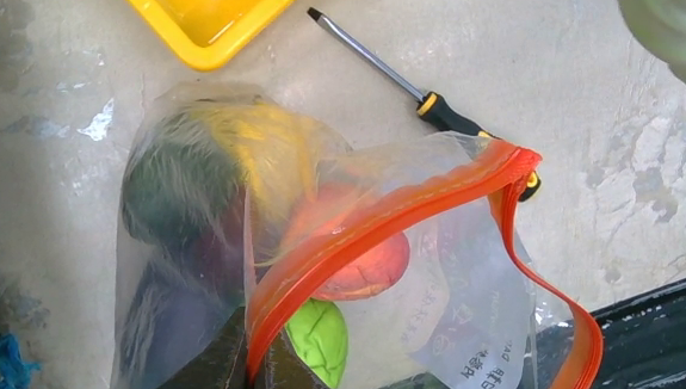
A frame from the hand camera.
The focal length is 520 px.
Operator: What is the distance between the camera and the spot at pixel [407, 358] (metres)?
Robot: Close to 0.396 metres.
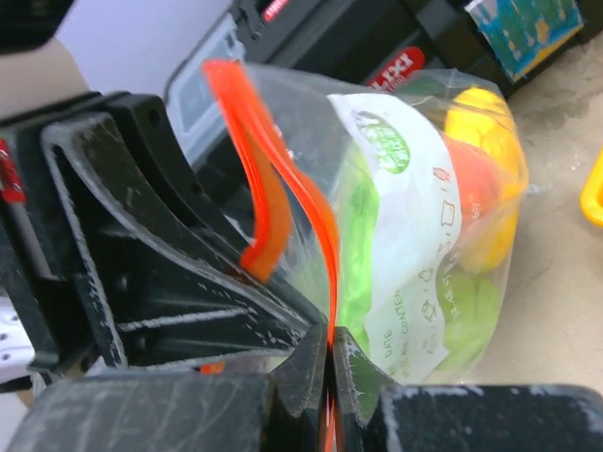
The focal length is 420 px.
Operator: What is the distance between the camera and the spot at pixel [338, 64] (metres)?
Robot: Close to 0.323 metres.
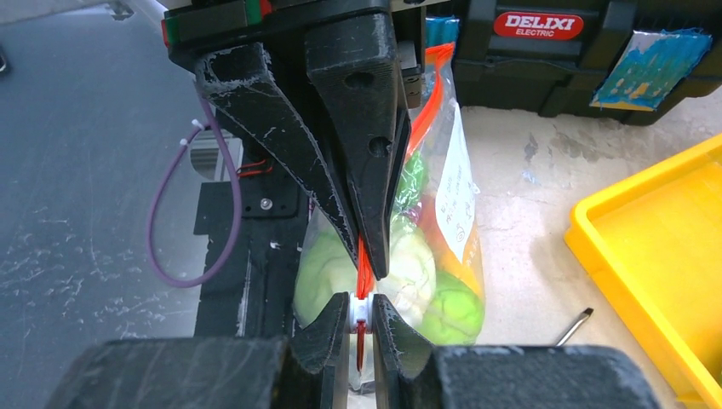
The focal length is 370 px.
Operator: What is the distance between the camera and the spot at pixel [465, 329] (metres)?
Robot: Close to 0.263 metres.
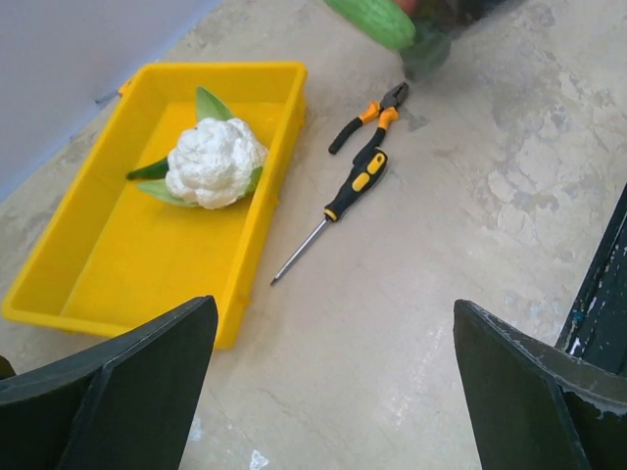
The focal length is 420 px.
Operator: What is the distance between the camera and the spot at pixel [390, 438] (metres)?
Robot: Close to 0.365 metres.
